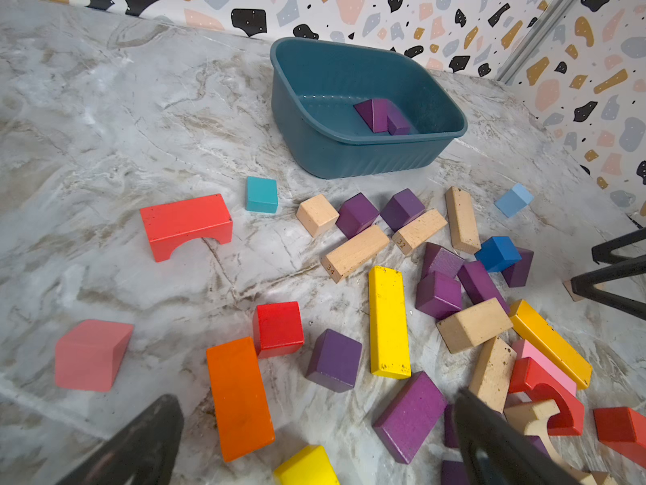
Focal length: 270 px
[INFO] left-right and up-down from the gripper axis to the teal storage bin located at [328, 76] (m; use signs: + is right and down): [0.014, -0.116]
[INFO] planar fingertip move to the orange block located at [245, 427] (m; use signs: + is right and down): [-0.041, 0.065]
[INFO] gripper advance to level with the orange block located at [245, 427] (m): 0.032
